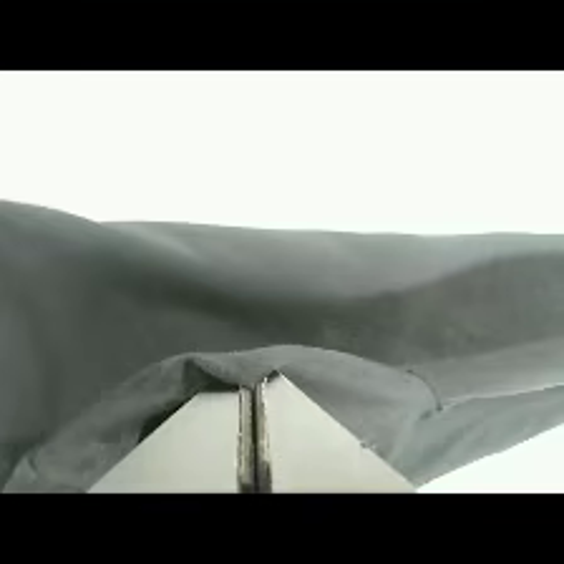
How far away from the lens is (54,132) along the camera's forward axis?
201 millimetres

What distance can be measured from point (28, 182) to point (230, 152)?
8.3 cm

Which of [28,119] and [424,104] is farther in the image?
[424,104]

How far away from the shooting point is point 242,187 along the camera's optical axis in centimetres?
25.7

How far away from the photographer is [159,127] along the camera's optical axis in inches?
8.85

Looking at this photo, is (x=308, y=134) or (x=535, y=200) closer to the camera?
(x=308, y=134)

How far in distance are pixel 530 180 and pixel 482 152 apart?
0.212ft

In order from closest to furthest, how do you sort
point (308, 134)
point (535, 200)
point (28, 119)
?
point (28, 119), point (308, 134), point (535, 200)

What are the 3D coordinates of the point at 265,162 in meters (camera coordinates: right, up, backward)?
(0.001, 0.056, -0.261)

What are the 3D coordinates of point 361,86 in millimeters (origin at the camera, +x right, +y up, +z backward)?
(46, 96, -283)

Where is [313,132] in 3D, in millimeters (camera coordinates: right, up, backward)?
(23, 72, -273)

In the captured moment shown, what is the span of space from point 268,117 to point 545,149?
0.792 ft

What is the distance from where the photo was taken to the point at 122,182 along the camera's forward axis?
222 mm

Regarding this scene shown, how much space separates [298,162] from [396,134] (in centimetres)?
6.7

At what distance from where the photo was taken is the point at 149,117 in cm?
22.1

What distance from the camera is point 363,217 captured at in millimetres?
311

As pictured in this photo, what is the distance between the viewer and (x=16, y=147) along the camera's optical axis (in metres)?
0.19

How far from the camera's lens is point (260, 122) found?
0.831ft

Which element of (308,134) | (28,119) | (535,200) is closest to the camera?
(28,119)

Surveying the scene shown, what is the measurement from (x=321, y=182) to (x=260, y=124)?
4.6cm

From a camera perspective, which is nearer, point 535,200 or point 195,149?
point 195,149

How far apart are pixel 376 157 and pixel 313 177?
43 mm

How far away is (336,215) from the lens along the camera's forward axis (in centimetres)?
29.8
